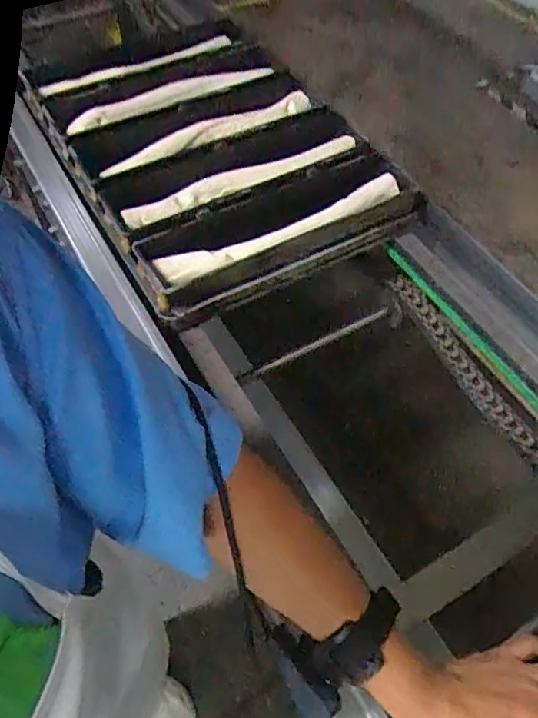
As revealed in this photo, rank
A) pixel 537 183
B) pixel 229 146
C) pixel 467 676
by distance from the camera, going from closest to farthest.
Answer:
1. pixel 467 676
2. pixel 537 183
3. pixel 229 146

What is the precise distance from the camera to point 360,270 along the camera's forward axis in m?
0.807

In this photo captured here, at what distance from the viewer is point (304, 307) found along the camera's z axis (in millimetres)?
773

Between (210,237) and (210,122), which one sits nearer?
(210,237)

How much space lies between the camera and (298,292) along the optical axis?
0.761m

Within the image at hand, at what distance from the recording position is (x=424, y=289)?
0.827 m

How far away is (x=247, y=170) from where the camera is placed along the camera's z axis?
828 millimetres

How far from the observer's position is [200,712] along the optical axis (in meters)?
1.207

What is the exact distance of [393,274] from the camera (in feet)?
2.824

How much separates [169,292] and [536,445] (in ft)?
1.761

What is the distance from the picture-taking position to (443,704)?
1.254ft

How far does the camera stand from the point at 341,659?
0.387 m

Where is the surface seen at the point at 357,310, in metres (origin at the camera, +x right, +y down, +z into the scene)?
(0.134, -0.072, 0.823)

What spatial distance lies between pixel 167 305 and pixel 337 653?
1.408ft

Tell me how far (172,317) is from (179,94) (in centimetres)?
41.2

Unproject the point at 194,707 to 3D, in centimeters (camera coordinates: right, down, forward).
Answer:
(-16.4, 76.3, 119.7)

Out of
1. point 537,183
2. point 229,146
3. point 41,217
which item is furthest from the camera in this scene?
point 229,146

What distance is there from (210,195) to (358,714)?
62.6 centimetres

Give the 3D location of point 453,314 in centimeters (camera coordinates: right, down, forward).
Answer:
(27.0, -6.6, 79.9)

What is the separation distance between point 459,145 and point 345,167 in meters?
0.241

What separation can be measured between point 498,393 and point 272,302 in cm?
35.8

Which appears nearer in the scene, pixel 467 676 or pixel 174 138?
pixel 467 676
